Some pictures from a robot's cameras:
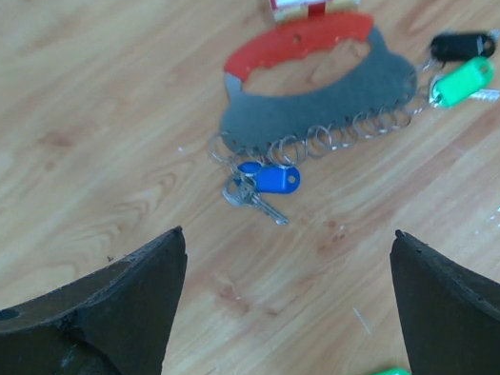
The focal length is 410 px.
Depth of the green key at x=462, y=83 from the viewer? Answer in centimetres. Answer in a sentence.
The range from the camera to the green key at x=462, y=83 is 30.1 centimeters.
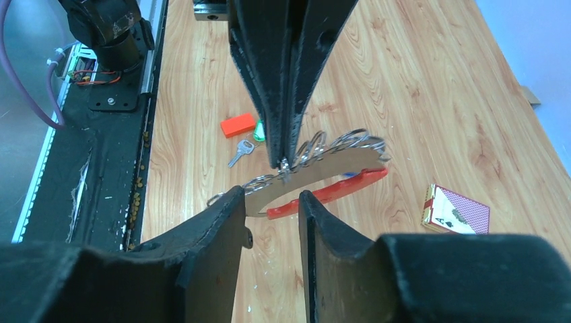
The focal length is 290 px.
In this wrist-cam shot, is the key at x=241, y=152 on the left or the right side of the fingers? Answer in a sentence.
Compared with the jaws, the key at x=241, y=152 is off to the left.
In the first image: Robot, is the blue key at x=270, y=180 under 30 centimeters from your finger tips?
yes
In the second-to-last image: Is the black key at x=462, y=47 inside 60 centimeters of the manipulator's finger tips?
yes
